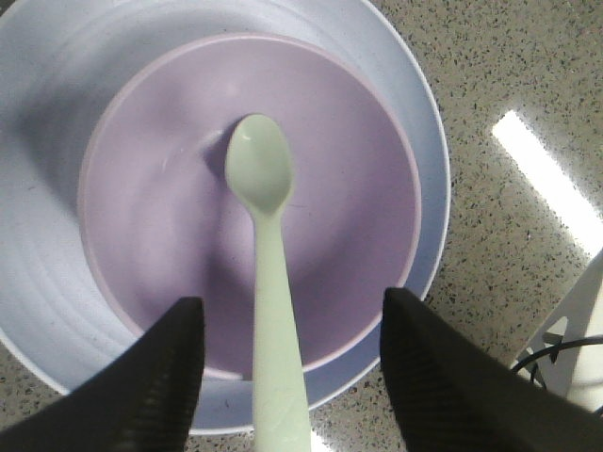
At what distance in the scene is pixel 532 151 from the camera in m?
0.282

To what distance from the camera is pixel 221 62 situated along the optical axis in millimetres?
184

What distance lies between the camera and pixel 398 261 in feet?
0.663

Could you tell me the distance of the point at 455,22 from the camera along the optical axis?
0.268 m

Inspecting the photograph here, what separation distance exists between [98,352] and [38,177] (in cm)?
7.8

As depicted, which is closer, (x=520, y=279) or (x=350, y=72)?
(x=350, y=72)

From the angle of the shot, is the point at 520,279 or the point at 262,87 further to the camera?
the point at 520,279

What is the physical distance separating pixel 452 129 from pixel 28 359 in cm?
23.5

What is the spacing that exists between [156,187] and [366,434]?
171 mm

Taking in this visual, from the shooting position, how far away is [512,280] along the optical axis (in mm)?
277

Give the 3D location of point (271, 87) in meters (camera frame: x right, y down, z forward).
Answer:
(-0.008, -0.055, 0.217)

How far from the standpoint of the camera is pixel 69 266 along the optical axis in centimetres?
20.1

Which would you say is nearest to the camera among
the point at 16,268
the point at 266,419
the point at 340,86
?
the point at 266,419

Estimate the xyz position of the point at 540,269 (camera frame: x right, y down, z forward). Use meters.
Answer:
(0.151, 0.038, 0.282)

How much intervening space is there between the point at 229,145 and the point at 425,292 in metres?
0.118

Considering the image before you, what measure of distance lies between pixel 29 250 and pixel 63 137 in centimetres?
4.9

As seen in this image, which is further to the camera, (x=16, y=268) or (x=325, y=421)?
(x=325, y=421)

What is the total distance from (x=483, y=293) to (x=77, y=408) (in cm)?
25.0

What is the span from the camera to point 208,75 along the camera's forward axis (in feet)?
0.635

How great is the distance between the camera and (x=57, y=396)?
215 mm

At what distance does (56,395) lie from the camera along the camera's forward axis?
215 mm

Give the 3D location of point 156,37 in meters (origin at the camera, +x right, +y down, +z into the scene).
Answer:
(-0.060, -0.077, 0.214)

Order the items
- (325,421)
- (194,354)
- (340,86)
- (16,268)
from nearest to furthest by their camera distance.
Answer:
(194,354)
(16,268)
(340,86)
(325,421)
